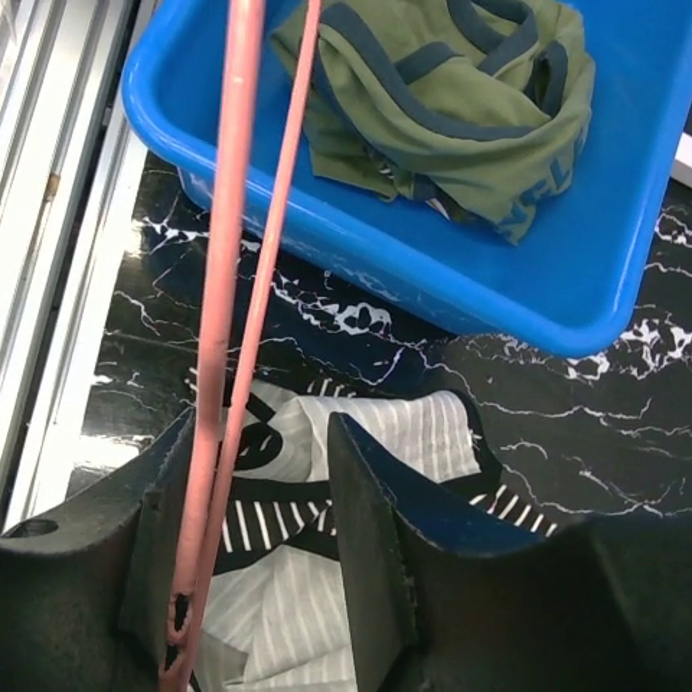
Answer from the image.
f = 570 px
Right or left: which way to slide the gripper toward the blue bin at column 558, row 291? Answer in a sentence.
Relative to my fingers, the blue bin at column 558, row 291 is on my right.
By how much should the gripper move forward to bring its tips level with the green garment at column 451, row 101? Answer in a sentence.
The forward distance from the fingertips along the approach axis to the green garment at column 451, row 101 is 11.2 inches.
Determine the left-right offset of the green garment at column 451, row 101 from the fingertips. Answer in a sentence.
The side offset from the fingertips to the green garment at column 451, row 101 works out to 4.7 inches right.
